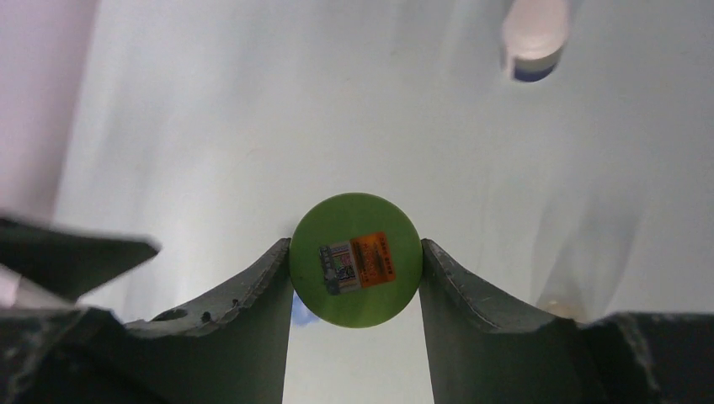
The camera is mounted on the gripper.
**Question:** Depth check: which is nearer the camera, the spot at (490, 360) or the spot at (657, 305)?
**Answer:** the spot at (490, 360)

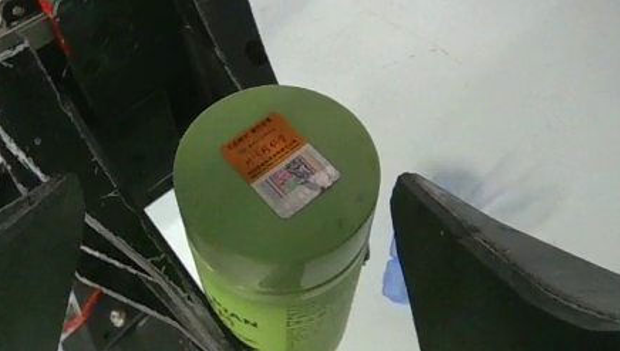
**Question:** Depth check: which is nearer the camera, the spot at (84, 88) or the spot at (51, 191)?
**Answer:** the spot at (51, 191)

